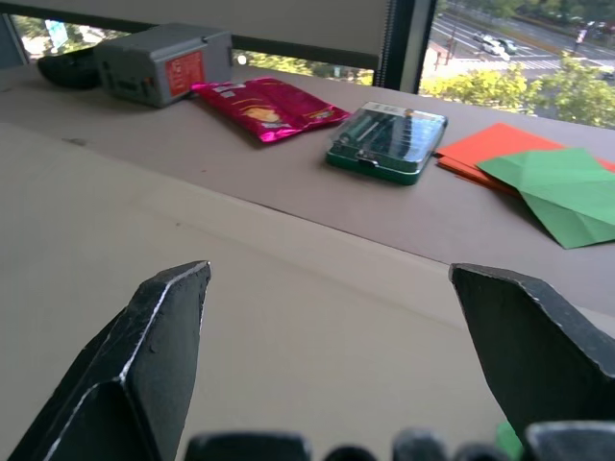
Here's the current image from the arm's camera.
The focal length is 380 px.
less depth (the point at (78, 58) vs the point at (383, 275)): The point at (383, 275).
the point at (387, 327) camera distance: 24 centimeters.
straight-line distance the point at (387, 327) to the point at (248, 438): 20 centimeters.
